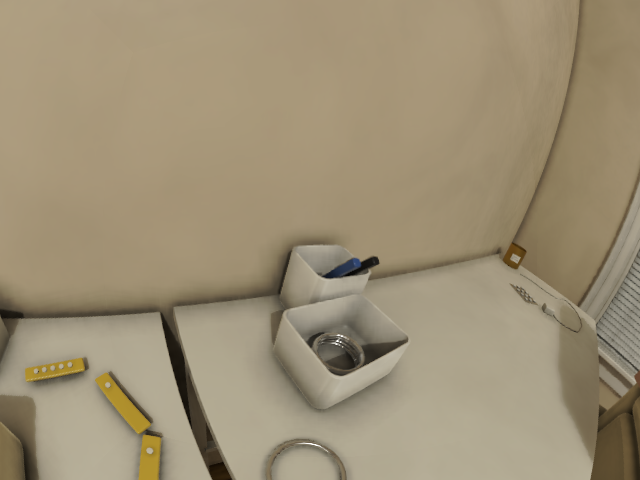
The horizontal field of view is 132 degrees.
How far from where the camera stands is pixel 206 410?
0.656ft

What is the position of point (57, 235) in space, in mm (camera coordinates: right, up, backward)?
(-259, 4, -186)

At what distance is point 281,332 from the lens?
0.268 metres

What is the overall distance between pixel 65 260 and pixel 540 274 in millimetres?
1496

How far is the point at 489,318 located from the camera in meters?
0.492

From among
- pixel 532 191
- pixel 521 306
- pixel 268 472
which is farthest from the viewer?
pixel 532 191

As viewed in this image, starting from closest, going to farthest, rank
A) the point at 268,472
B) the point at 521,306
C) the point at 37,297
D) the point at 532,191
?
1. the point at 268,472
2. the point at 37,297
3. the point at 521,306
4. the point at 532,191

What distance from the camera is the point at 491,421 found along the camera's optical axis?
0.252 metres

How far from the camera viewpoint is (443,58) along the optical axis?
336mm

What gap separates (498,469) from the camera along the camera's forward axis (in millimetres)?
186

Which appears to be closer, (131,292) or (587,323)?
(131,292)

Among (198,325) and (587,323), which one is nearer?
(198,325)

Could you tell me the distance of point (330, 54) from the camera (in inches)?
10.02

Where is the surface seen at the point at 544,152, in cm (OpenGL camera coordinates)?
(94.6, 36.9, -85.6)

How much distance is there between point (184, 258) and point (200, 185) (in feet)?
0.286

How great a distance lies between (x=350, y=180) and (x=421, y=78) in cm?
19.0

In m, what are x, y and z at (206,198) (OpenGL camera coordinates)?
(-0.117, 0.043, -0.268)

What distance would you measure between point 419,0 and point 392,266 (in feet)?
1.544

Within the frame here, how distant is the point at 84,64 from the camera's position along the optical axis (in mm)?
136

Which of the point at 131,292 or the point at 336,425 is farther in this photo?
the point at 131,292

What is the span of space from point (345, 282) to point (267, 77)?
0.239m

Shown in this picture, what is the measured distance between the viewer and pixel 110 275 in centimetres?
24.0

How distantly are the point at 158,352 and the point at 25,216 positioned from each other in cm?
19.8
